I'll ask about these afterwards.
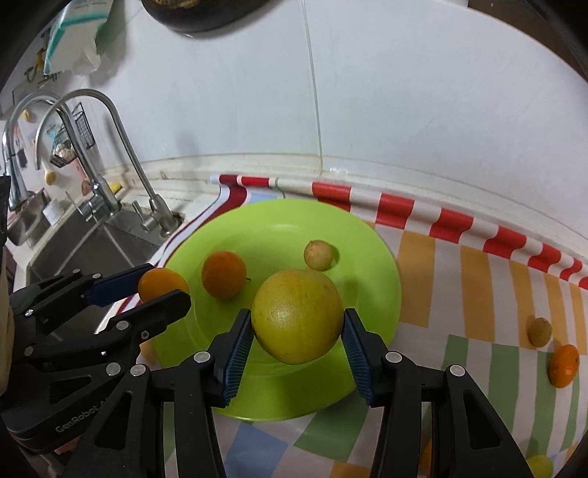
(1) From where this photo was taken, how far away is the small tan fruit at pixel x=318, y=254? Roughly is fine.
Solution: 19cm
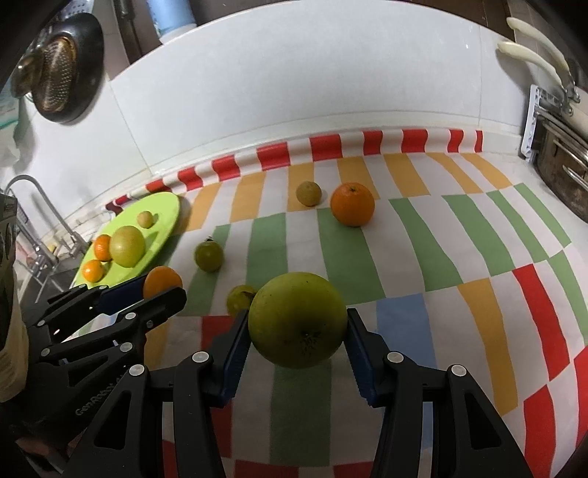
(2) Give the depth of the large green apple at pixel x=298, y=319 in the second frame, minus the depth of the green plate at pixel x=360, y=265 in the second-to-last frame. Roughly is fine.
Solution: -10cm
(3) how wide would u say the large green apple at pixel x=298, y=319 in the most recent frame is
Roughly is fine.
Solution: 5cm
